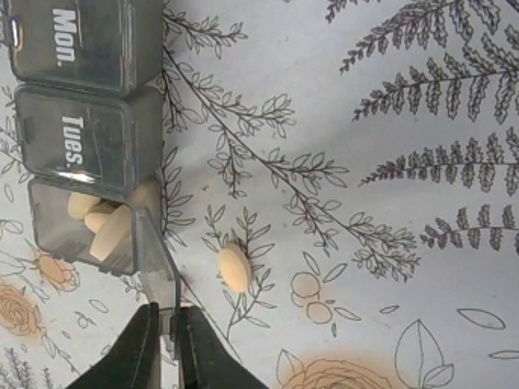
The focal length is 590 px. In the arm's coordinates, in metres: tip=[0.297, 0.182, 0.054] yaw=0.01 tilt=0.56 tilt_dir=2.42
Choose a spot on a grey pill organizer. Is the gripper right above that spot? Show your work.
Grey pill organizer: pixel (82, 34)
Where the gripper would land: (230, 242)
Gap right in the picture ~ -0.035 m
Gap up in the picture ~ 0.063 m
Picture right, in the arm's axes = (cos(yaw), sin(yaw)) = (cos(0.01), sin(0.01)) = (1.000, 0.010)
Picture up, in the arm's axes = (-sin(yaw), cos(yaw)) = (-0.010, 1.000)
Move = gap right * picture right + gap up * picture up = -0.035 * (1.000, 0.010) + 0.063 * (-0.010, 1.000) = (-0.036, 0.063) m
New position = tip + move = (0.297, 0.182) + (-0.036, 0.063) = (0.261, 0.245) m
Distance to move = sqrt((-0.036)**2 + 0.063**2) = 0.073 m
Lined up (within 0.02 m)? 0.073 >= 0.02, so no
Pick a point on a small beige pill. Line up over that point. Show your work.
Small beige pill: pixel (233, 262)
Where the gripper would land: (230, 242)
Gap right in the picture ~ 0.001 m
Gap up in the picture ~ -0.006 m
Picture right, in the arm's axes = (cos(yaw), sin(yaw)) = (cos(0.01), sin(0.01)) = (1.000, 0.010)
Picture up, in the arm's axes = (-sin(yaw), cos(yaw)) = (-0.010, 1.000)
Move = gap right * picture right + gap up * picture up = 0.001 * (1.000, 0.010) + (-0.006) * (-0.010, 1.000) = (0.001, -0.006) m
New position = tip + move = (0.297, 0.182) + (0.001, -0.006) = (0.298, 0.176) m
Distance to move = sqrt(0.001**2 + (-0.006)**2) = 0.006 m
Lined up already (within 0.02 m)? 0.006 < 0.02, so yes
